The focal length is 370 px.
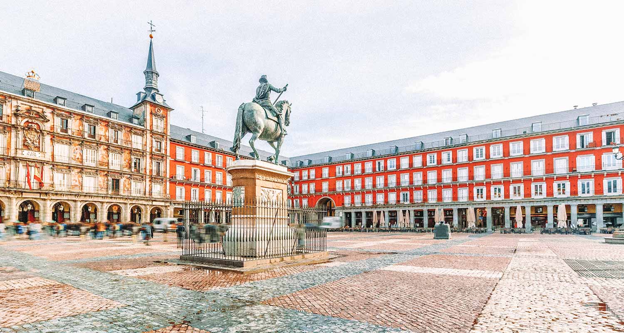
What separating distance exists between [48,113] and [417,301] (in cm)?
4067

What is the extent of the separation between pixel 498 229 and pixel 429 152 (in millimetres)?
12976

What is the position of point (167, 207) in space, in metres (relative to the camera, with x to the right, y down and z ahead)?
(-17.51, 4.90, 44.59)

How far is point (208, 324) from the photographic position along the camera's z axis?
462 cm

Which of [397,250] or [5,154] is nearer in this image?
[397,250]

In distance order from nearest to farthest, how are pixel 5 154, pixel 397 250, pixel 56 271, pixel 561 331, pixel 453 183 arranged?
pixel 561 331 < pixel 56 271 < pixel 397 250 < pixel 5 154 < pixel 453 183

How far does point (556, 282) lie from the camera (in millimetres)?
7527

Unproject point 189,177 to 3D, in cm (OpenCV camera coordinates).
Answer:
(-1603, 139, 4831)

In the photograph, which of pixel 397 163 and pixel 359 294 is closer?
pixel 359 294

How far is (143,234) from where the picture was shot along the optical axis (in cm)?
2097

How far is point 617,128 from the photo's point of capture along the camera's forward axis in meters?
37.2

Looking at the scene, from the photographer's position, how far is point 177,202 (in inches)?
1799

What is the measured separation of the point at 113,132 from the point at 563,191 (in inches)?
1950

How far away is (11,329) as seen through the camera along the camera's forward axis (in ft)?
14.6

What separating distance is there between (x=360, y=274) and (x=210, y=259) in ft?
13.1

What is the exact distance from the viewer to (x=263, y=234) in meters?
10.2

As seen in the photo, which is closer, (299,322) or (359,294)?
(299,322)

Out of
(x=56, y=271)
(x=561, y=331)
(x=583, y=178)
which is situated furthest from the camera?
(x=583, y=178)

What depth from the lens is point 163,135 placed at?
45.3 m

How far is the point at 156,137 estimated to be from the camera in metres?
44.6

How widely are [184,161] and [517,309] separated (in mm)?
46915

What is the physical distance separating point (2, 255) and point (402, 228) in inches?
1374

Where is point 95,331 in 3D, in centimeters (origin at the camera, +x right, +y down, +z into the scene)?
(-255, 193, 433)
